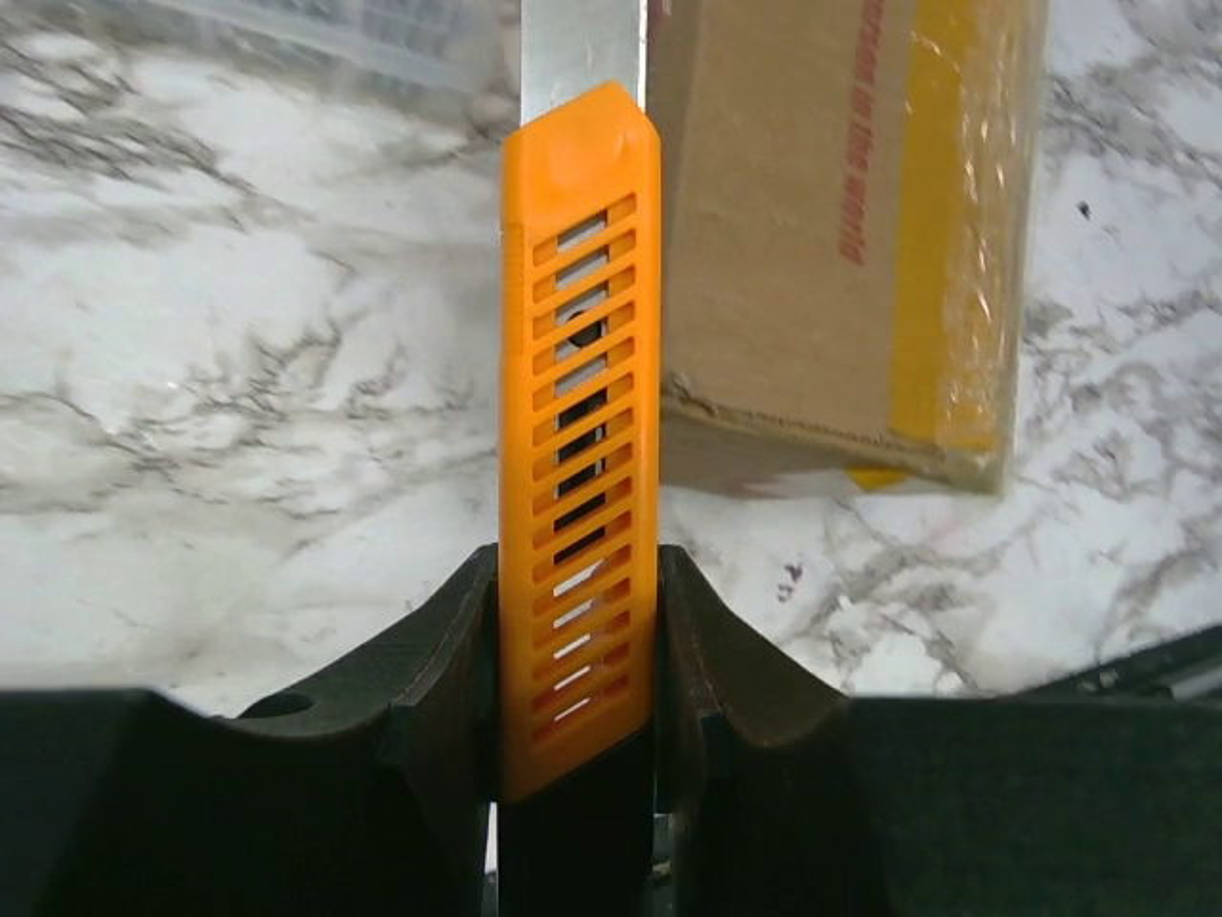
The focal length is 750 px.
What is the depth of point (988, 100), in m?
0.235
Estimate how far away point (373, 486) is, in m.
0.297
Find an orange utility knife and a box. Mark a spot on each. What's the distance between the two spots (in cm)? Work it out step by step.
Orange utility knife: at (583, 157), depth: about 10.3 cm
Box: at (846, 138), depth: about 21.6 cm
Gap across the image: about 8.9 cm
Depth gap = 21.6 - 10.3 = 11.3 cm
Straight-line distance = sqrt(gap across the image^2 + depth gap^2) = sqrt(8.9^2 + 11.3^2) = 14.4 cm
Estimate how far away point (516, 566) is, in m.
0.109
